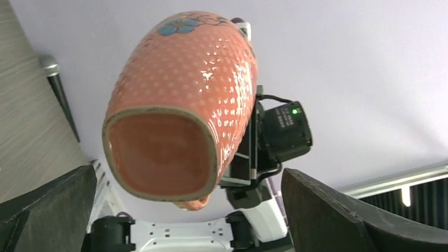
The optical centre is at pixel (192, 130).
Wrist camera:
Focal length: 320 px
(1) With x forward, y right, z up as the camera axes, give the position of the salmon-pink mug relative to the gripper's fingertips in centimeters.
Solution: [-3.1, -0.2, 2.4]
